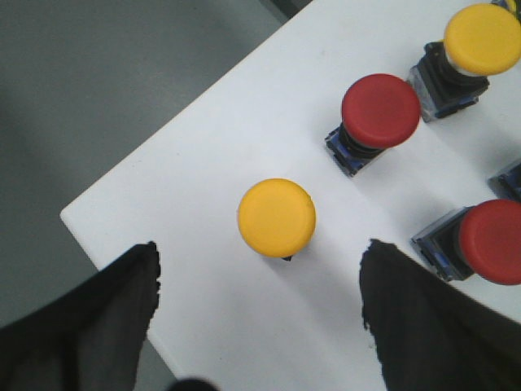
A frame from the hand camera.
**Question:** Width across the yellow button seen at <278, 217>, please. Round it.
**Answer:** ~4 cm

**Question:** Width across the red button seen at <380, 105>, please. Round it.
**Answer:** ~4 cm

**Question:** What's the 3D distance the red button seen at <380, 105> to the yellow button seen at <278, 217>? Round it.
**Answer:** ~8 cm

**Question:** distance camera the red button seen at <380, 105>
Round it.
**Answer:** ~20 cm

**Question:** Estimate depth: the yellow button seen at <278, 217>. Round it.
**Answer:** ~19 cm

